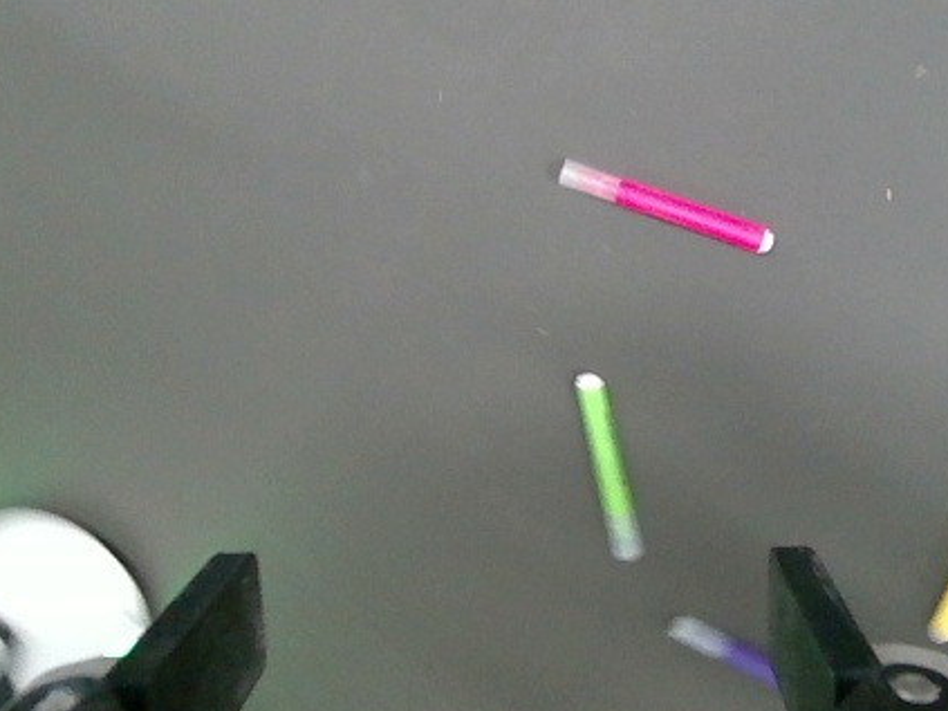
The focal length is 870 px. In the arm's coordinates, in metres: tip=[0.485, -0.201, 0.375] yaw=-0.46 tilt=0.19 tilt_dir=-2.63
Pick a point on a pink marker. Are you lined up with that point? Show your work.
Pink marker: at (624, 191)
Spot straight below the gripper: (624, 228)
Error right in the picture ≈ 0.001 m
Error up in the picture ≈ 0.024 m
Picture right, in the arm's axes = (cos(yaw), sin(yaw)) = (cos(-0.46), sin(-0.46)) = (0.896, -0.444)
Picture up, in the arm's axes = (-sin(yaw), cos(yaw)) = (0.444, 0.896)
Move = error right · picture right + error up · picture up = 0.001 · (0.896, -0.444) + 0.024 · (0.444, 0.896) = (0.012, 0.021) m
Goal = tip + move = (0.485, -0.201) + (0.012, 0.021) = (0.497, -0.180) m
Distance to move = √(0.012² + 0.021²) = 0.024 m
Lined up (within 0.02 m)? 0.024 ≥ 0.02, so no
